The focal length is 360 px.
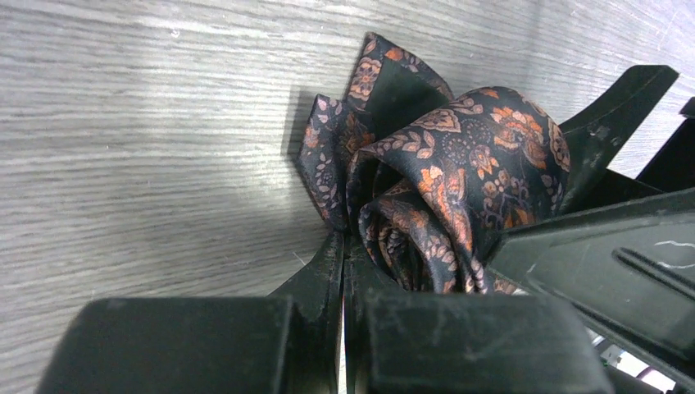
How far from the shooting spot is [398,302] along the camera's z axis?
3.4cm

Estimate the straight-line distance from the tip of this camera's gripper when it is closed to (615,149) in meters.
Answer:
0.141

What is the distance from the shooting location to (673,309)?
0.344 ft

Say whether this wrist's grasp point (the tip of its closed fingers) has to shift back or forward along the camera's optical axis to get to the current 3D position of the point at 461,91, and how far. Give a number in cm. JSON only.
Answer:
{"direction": "forward", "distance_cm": 3.0}

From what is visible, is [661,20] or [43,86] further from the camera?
[661,20]

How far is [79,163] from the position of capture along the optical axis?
94mm

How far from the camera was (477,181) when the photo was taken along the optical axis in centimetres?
11.6

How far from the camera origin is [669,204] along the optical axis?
0.098 meters

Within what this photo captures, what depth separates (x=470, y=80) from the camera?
18.2 cm

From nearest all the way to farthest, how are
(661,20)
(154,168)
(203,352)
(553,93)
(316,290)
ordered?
(203,352)
(316,290)
(154,168)
(553,93)
(661,20)

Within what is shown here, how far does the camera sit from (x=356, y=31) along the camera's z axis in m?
0.135

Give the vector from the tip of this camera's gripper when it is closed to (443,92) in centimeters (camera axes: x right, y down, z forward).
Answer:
(4.6, -6.6, 0.8)

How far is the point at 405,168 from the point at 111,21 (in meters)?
0.090

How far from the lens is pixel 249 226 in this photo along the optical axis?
127mm

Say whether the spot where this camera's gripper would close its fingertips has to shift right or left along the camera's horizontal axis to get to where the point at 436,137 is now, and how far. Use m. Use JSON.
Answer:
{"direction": "right", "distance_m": 0.032}

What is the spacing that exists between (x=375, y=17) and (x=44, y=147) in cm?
11.7

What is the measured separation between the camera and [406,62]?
14.6cm

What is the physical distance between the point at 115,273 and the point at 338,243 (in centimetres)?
7.0

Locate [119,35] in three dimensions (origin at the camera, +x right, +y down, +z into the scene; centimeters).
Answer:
(-6.0, -4.3, 9.3)

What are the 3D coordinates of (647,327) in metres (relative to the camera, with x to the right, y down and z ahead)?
(0.093, 0.040, 0.108)

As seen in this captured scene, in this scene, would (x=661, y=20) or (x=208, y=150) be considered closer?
(x=208, y=150)

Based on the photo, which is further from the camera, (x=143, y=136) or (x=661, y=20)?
(x=661, y=20)

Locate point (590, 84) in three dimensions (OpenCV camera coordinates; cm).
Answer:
(18.5, -8.7, 26.6)

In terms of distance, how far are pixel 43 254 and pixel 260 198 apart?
62 millimetres

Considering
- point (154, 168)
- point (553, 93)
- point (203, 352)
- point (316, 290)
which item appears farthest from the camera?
point (553, 93)

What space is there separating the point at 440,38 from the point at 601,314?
0.128m

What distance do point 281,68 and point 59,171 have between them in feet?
0.234
